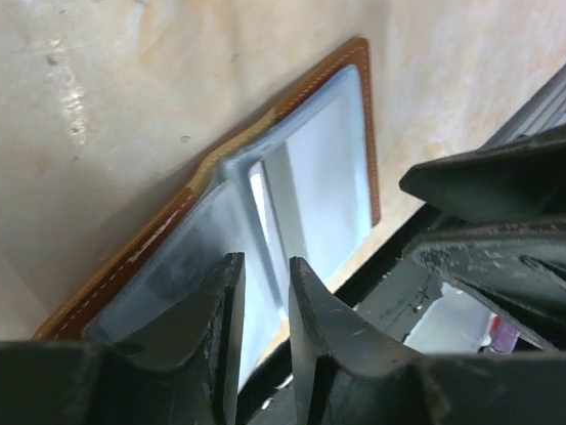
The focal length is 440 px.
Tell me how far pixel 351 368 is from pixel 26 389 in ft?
0.13

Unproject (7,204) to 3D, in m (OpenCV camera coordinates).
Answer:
(-0.062, -0.002, 0.096)

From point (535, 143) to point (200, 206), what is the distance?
122 millimetres

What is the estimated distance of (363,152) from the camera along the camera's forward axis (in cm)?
20.2

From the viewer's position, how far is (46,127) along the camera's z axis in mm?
97

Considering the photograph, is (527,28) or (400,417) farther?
(527,28)

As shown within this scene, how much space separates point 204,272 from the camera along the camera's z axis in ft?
0.46

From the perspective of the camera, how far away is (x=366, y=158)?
20.9cm

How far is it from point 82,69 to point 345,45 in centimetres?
10.7

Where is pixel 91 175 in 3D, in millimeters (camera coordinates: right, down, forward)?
(-49, -9, 110)

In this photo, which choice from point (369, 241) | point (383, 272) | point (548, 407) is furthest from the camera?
point (383, 272)

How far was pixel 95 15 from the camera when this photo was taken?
0.10 metres

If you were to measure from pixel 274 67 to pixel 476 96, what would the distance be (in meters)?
0.22

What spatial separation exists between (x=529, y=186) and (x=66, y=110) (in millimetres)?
161

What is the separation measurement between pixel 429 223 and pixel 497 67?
125mm

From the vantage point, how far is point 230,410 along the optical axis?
5.12 inches

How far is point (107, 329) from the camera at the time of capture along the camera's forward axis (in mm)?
119

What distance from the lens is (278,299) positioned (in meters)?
0.18

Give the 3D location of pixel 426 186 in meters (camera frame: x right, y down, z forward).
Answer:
(0.057, -0.010, 0.178)

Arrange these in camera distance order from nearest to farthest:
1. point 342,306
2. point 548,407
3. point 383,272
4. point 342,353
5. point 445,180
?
point 548,407 → point 342,353 → point 342,306 → point 445,180 → point 383,272

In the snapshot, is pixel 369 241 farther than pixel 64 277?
Yes

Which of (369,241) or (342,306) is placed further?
(369,241)

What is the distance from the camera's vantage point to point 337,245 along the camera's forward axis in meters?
0.21
